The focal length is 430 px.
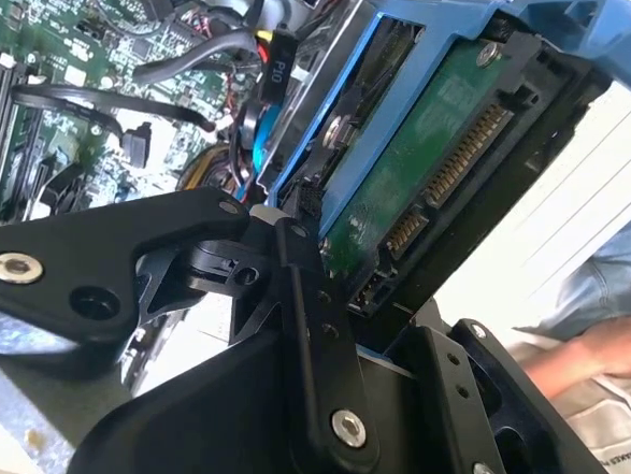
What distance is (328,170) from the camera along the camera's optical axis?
0.499ft

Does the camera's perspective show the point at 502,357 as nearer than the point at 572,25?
No

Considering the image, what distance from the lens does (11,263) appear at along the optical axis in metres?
0.063

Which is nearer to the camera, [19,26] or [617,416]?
[19,26]

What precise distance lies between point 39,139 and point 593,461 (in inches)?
16.01

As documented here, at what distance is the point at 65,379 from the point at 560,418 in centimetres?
10.0

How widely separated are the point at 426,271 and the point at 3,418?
8.3 cm

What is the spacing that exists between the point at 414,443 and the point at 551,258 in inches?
17.32

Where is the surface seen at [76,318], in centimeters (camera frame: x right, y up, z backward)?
(-3.5, -1.2, -6.1)

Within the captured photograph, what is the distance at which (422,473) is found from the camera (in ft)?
0.235

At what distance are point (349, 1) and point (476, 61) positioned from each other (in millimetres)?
146

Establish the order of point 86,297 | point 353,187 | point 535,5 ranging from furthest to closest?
point 353,187, point 535,5, point 86,297

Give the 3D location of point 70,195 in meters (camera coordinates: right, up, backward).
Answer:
(-0.196, 0.034, -0.340)

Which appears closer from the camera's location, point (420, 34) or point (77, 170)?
point (420, 34)

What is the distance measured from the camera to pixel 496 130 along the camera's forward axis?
8.7cm

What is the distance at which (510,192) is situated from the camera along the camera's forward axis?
89 millimetres

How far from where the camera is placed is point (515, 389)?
0.099 meters

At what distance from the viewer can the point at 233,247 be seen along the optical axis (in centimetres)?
10.1

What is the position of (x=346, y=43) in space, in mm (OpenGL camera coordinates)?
(15, 92, -203)

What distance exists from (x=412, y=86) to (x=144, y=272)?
0.084m

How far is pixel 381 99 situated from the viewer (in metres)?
0.138

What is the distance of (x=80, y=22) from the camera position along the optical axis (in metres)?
0.306

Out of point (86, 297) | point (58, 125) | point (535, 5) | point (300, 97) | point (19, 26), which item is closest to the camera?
point (86, 297)
